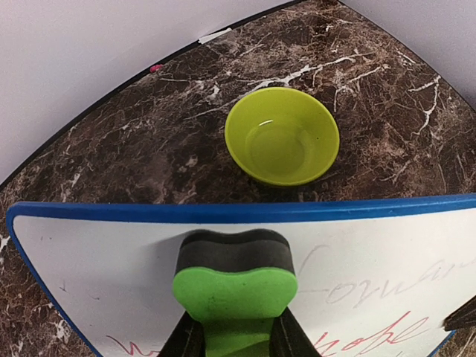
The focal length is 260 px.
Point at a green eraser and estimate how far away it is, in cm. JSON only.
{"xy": [234, 285], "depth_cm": 7.0}
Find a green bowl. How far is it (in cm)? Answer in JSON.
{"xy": [282, 137], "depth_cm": 28.5}
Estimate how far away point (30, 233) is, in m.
0.099
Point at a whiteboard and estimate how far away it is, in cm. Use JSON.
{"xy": [105, 260], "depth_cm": 10.0}
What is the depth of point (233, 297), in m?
0.072
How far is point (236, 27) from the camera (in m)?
0.394
